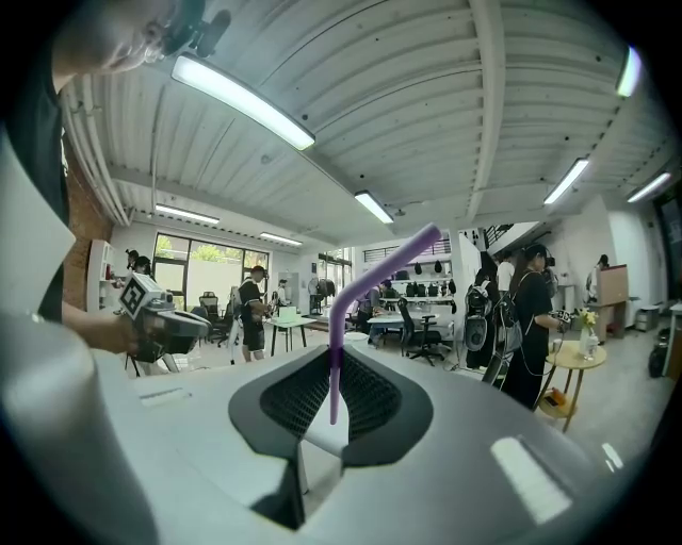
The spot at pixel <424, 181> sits 83.9 in from the camera.
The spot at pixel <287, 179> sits 84.3 in from the camera.
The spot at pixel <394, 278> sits 147.0 in from the camera.
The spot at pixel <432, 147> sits 58.0 in from the camera.
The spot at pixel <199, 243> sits 150.4 in from the camera.
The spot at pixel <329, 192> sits 99.7 in from the camera.
